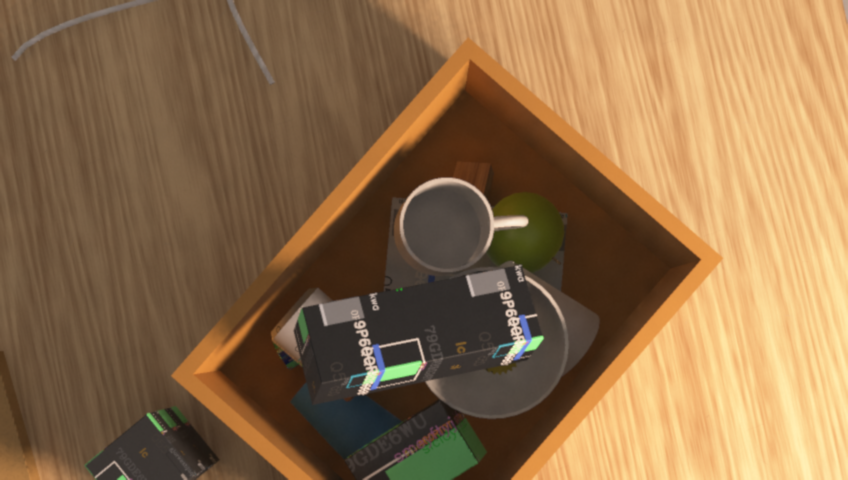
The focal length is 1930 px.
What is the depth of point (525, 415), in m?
1.92
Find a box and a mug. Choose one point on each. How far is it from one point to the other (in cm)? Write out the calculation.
Box: pixel (155, 451), depth ≈ 171.9 cm
Mug: pixel (447, 226), depth ≈ 184.2 cm
Gap across the image ≈ 33.1 cm
Depth gap = 184.2 - 171.9 = 12.3 cm
Straight-line distance = sqrt(gap across the image^2 + depth gap^2) = sqrt(33.1^2 + 12.3^2) = 35.3 cm
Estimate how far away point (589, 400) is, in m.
1.70
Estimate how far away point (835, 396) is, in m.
1.92
